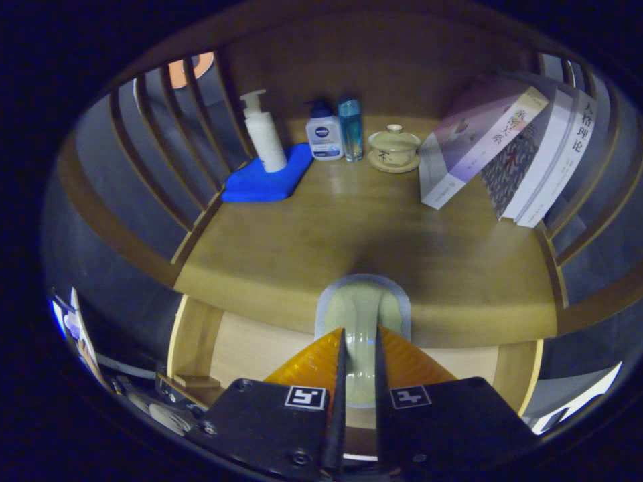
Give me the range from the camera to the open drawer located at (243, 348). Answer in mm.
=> 309 mm.
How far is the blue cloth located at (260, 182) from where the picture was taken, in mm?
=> 334 mm.
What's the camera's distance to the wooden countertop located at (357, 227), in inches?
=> 10.5 in.
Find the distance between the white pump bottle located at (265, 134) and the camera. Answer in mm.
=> 304 mm.
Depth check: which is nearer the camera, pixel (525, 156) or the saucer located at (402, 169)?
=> Pixel (525, 156).
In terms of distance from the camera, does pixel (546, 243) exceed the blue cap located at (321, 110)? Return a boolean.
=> False
